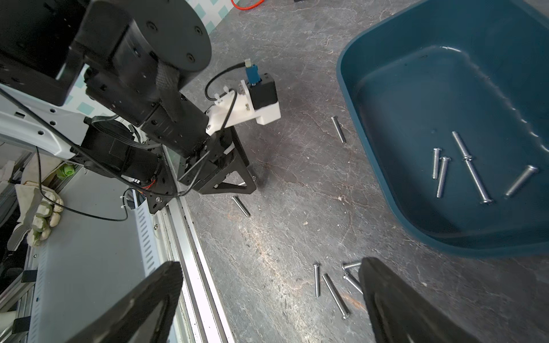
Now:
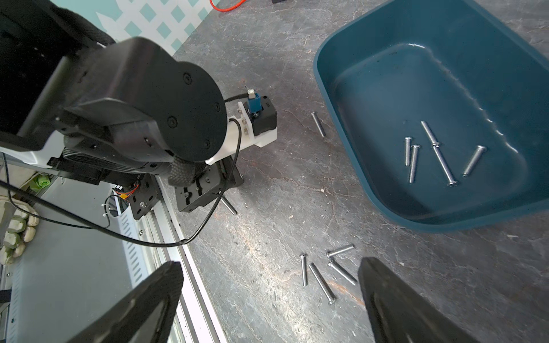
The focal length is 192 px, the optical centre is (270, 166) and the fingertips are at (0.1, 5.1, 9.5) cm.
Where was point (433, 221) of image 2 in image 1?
[463, 242]
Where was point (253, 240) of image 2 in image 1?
[265, 244]
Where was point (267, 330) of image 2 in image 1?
[276, 338]
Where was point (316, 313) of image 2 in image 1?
[328, 326]
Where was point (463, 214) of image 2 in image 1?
[499, 237]
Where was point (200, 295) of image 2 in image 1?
[211, 294]
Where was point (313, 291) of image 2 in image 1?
[326, 303]
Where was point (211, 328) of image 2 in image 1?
[220, 329]
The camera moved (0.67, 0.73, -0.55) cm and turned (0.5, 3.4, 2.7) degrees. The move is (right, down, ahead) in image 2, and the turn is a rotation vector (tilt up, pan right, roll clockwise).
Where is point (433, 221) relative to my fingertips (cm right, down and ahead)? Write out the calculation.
In image 1: (463, 242)
Lens distortion: small
Corrected for the turn = (463, 242) rotated by (-0.5, -3.4, -2.7) degrees = (445, 231)
Disparity in x = 445 - 433 = 12 px
Pixels from centre = 445 - 270 = 175 px
Depth = (focal length · move right - pixels from centre · move ahead) / disparity = (192 · 0.67 - 175 · (-0.55)) / 12 = (128.64 - (-96.25)) / 12 = 224.89 / 12 = 18.7 cm
Right of the camera ≈ 15.9 cm
Down from the camera ≈ 5.1 cm
Offset = (right, down, depth) - fingertips = (15.9, 5.1, 18.7) - (0.1, 5.1, 9.5) = (15.8, 0.0, 9.2) cm
Would the fingertips close on that exact spot? no
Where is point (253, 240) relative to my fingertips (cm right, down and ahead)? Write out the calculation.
In image 1: (265, 244)
Lens distortion: small
Corrected for the turn = (265, 244) rotated by (-0.5, -3.4, -2.7) degrees = (257, 247)
Disparity in y = 247 - 240 = 7 px, too small to triangulate
Estimated depth ≈ 28.0 cm
Right of the camera ≈ -2.5 cm
Down from the camera ≈ 10.2 cm
Offset = (right, down, depth) - fingertips = (-2.5, 10.2, 28.0) - (0.1, 5.1, 9.5) = (-2.6, 5.1, 18.5) cm
Would the fingertips close on that exact spot? no
